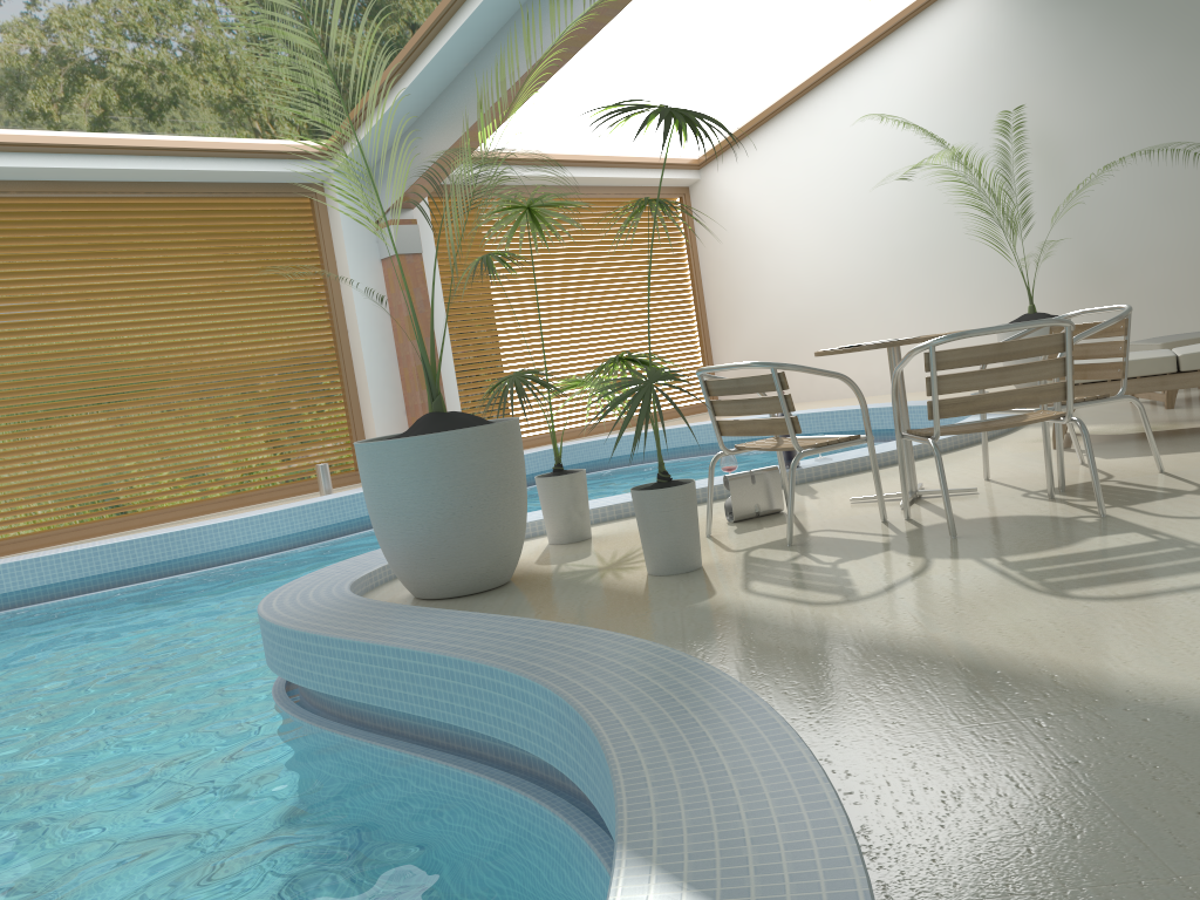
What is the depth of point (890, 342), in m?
4.604
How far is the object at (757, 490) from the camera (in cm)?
484.8
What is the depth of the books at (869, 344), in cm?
468.5
